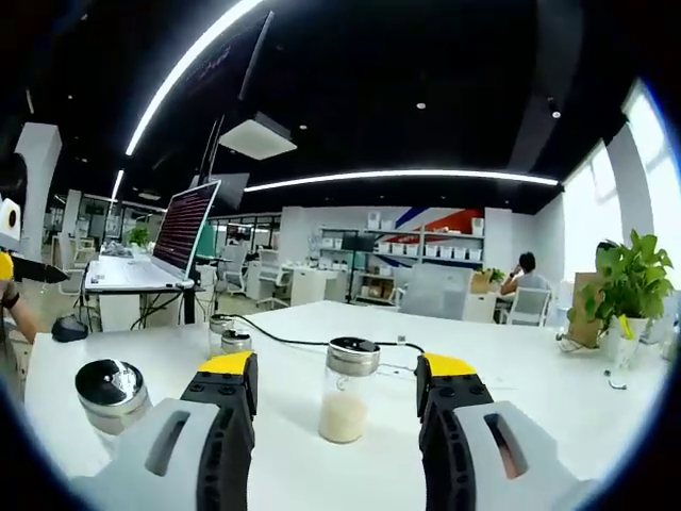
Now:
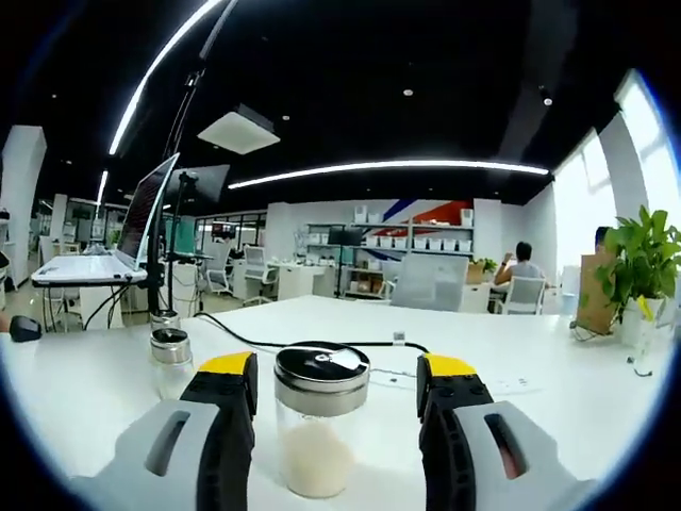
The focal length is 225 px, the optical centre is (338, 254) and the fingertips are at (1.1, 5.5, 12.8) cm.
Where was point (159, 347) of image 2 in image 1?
[229, 343]
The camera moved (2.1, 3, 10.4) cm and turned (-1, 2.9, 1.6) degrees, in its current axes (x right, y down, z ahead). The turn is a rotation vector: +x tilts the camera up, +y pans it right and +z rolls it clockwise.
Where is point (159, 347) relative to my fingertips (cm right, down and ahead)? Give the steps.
In image 1: (229, 343)
Lens distortion: too large to triangulate
Depth by eye ≈ 15.0 cm
Right of the camera ≈ -17.3 cm
Down from the camera ≈ 8.9 cm
From the fingertips = (right, down, depth) − fingertips = (-17.3, 8.9, 15.0) − (1.1, 5.5, 12.8) = (-18.4, 3.4, 2.2) cm
Between the fingers? no
